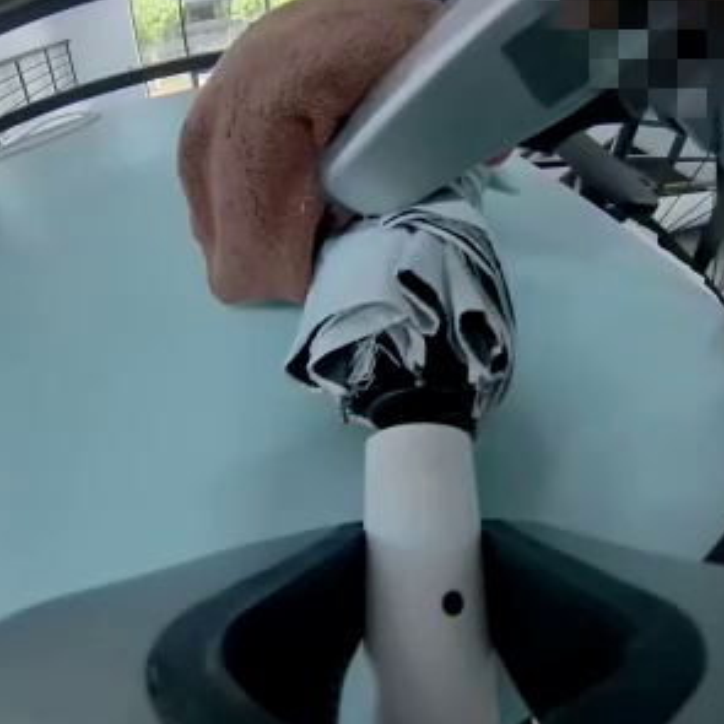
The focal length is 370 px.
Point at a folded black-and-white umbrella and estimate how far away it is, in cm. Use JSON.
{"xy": [408, 310], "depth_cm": 9.8}
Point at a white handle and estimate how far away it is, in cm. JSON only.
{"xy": [430, 614], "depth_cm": 7.7}
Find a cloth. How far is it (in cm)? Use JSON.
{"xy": [261, 146], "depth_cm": 9.1}
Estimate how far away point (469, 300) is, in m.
0.10
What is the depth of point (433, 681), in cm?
6.9
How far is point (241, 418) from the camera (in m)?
0.13
